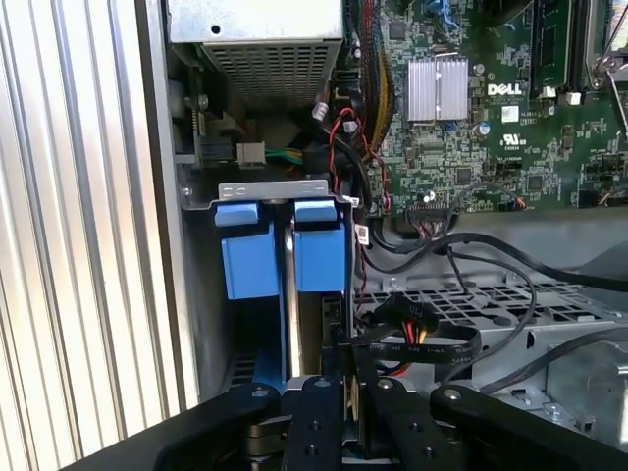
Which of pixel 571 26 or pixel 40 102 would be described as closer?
pixel 571 26

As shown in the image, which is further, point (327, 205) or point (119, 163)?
point (119, 163)

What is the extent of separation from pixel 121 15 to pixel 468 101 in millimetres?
266

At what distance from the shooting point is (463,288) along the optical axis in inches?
12.13

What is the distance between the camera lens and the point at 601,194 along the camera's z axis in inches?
12.08

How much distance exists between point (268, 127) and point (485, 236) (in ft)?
0.63

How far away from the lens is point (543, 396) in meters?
0.24

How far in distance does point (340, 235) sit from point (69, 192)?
247 millimetres

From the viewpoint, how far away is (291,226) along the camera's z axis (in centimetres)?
16.6

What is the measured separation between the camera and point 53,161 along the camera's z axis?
0.970 feet

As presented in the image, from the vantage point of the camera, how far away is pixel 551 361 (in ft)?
0.77

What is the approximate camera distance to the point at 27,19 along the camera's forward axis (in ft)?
0.92

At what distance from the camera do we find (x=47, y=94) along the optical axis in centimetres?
28.8

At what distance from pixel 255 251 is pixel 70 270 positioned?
22.8 cm

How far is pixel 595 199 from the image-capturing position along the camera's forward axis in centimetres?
30.4

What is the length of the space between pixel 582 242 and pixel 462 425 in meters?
0.31

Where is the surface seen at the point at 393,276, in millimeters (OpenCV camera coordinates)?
(66, 29, 319)

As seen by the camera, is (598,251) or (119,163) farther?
(598,251)

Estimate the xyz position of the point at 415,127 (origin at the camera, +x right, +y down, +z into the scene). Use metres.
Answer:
(0.076, -0.085, 0.289)

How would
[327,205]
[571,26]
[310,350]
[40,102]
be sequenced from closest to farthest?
[327,205] → [310,350] → [571,26] → [40,102]

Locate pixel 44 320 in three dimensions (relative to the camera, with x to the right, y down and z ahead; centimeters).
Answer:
(-22.0, 6.5, 31.4)

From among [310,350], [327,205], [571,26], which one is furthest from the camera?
[571,26]

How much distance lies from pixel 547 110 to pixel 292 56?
0.23m
